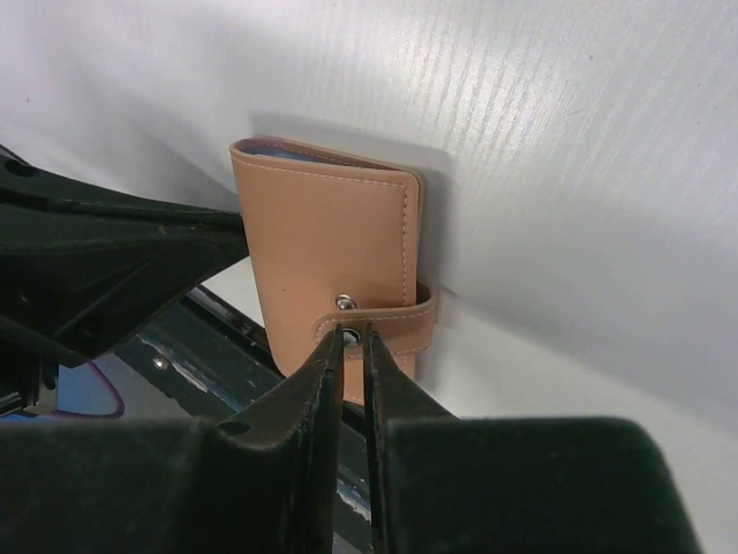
Tell me how far into the scene the point at (287, 66) sits, measured from the camera. Report lengths in cm.
About 15.2 cm
From the camera, how far is the point at (631, 372) in cm?
About 13.8 cm
does the point at (130, 218) exceed 6.8 cm in distance from the camera
Yep
Can you tell me whether the point at (617, 231) or the point at (418, 398) is closer to the camera?
The point at (418, 398)
The point at (703, 448) is less than 20 cm from camera, true?
Yep
Compute the norm of the vector from the point at (287, 66) to the point at (703, 448). Report lengths in cm.
About 18.0 cm
distance camera the point at (339, 337)
Report lengths in cm.
About 14.0 cm
how far apart the point at (339, 337) and the point at (418, 398)
Report lengths in cm.
About 5.5 cm
